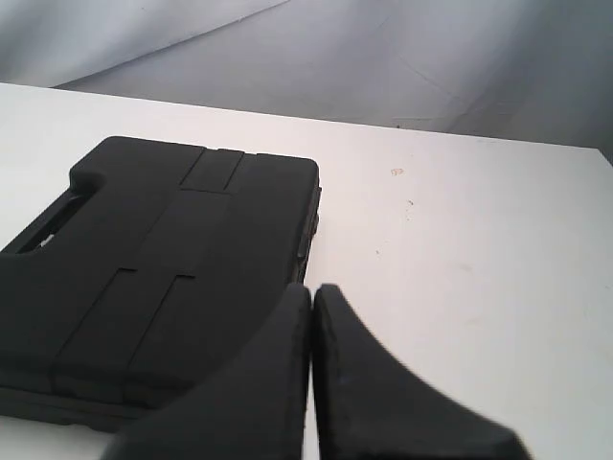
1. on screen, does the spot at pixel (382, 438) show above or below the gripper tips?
below
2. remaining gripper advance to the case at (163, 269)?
roughly 168 millimeters
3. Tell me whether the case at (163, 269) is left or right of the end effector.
left
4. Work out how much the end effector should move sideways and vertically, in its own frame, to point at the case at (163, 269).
left 90 millimeters, down 66 millimeters
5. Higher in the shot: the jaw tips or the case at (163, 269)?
the case at (163, 269)
